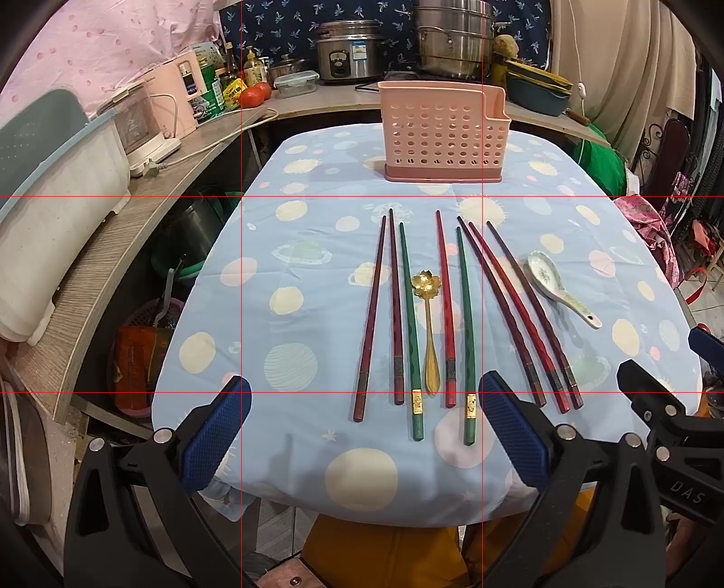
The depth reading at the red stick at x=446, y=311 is 9.6 inches.
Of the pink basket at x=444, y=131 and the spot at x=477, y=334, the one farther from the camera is the pink basket at x=444, y=131.
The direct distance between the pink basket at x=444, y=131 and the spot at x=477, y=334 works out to 10.6 inches.
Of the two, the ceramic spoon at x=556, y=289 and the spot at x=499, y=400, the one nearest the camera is the spot at x=499, y=400.
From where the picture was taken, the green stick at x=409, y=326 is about 9.4 inches away.
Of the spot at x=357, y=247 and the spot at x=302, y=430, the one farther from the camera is the spot at x=357, y=247.
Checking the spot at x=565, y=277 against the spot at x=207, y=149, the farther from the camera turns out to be the spot at x=207, y=149.
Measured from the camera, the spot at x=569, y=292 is 9.5 inches away.
